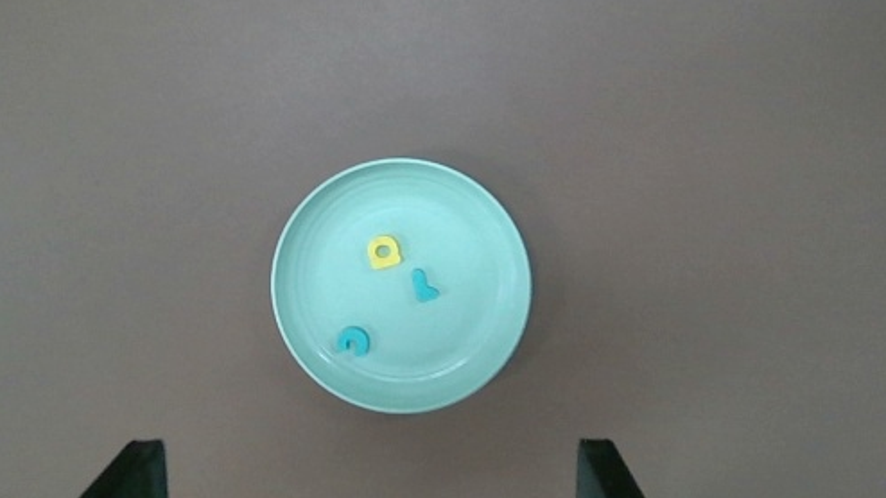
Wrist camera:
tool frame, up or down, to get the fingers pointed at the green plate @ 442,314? Go down.
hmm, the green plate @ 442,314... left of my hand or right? Right, that's it.
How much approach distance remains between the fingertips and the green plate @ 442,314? 37.9 cm forward.
